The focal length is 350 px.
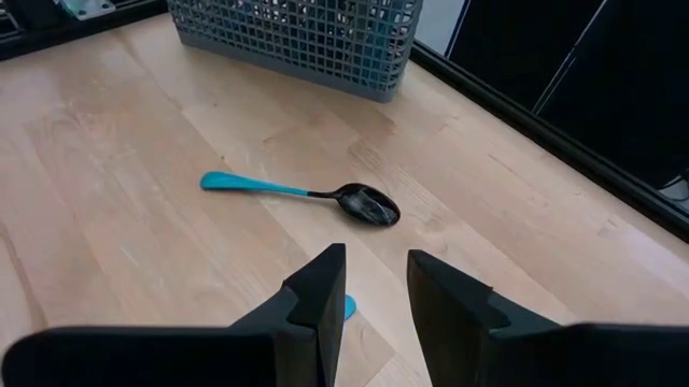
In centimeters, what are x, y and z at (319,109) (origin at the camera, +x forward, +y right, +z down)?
(42.2, -3.3, -10.5)

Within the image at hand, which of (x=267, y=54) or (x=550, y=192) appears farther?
(x=267, y=54)

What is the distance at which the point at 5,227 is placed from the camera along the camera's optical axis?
12.01 inches

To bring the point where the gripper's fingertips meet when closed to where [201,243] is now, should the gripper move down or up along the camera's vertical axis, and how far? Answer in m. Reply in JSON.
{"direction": "down", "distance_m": 0.024}

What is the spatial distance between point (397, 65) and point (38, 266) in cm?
39.9

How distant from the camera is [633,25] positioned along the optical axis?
40.46 inches

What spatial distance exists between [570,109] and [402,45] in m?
1.202

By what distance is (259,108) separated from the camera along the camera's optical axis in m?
0.416

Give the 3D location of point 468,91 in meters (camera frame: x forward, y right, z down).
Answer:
(0.453, 0.159, -0.136)

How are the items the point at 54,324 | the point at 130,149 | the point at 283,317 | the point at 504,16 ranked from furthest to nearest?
the point at 504,16
the point at 130,149
the point at 54,324
the point at 283,317

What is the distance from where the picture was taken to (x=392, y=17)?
357 mm

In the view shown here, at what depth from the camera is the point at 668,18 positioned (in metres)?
0.968

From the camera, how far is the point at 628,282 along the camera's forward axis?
31.8 cm

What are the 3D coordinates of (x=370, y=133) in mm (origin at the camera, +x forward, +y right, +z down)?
(405, 28, -72)

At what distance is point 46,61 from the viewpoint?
436mm

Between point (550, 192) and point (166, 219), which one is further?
point (550, 192)

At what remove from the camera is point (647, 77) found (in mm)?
1075

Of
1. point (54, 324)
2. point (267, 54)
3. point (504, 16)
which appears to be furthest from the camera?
point (504, 16)

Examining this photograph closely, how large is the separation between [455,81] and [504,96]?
0.214ft

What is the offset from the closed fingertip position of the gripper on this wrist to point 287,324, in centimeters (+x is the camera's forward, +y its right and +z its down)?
(-5.1, -2.0, 0.3)

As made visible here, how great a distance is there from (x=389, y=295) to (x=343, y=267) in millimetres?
220

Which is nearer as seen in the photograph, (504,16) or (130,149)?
(130,149)

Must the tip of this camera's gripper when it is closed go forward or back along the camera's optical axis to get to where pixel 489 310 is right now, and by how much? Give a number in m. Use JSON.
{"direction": "back", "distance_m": 0.045}

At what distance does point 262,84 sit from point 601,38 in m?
1.198

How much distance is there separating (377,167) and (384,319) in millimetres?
161

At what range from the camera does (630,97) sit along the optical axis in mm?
1137

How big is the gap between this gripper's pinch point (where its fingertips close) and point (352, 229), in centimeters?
22.1
